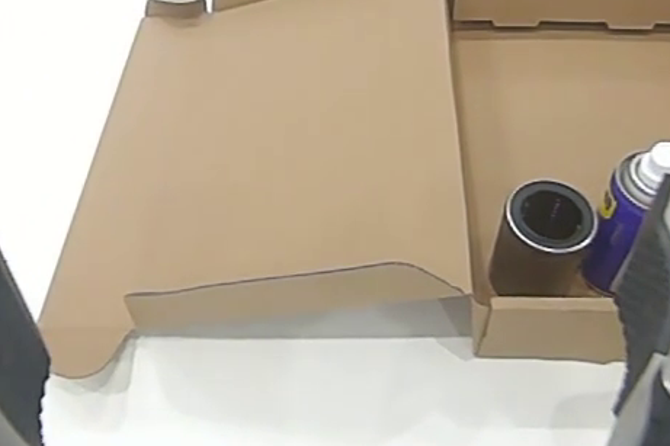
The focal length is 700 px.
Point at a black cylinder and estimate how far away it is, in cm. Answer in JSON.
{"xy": [548, 221], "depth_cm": 40.8}
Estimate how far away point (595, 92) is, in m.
0.542
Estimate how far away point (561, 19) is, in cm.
58.2
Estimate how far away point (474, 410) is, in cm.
39.3
